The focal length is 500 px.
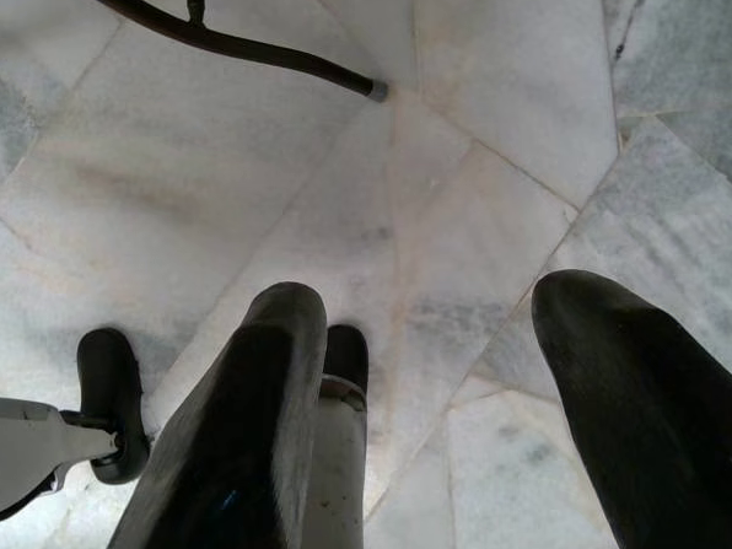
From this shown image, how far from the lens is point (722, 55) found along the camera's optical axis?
2.186ft

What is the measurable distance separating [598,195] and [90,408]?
2.301ft

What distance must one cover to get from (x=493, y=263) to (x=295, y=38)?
39.7cm

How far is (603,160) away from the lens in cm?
65.9

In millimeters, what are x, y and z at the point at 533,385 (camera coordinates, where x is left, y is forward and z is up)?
(-219, 648, -144)

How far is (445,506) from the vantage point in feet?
2.123

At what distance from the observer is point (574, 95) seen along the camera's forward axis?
66.0 cm

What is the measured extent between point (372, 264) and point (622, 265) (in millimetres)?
331

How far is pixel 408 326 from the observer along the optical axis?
25.54 inches

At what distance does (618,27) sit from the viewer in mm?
664

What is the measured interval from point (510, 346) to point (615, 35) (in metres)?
0.445

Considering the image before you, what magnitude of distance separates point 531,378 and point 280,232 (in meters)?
0.380

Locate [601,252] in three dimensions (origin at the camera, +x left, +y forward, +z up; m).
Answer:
(-0.312, 0.656, 0.029)

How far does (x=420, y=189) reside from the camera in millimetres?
652

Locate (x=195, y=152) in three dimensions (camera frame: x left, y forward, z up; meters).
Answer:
(0.226, 0.651, 0.161)

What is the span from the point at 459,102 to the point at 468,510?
0.536m

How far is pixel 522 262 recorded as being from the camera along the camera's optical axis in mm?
652

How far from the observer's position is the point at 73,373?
2.128 feet
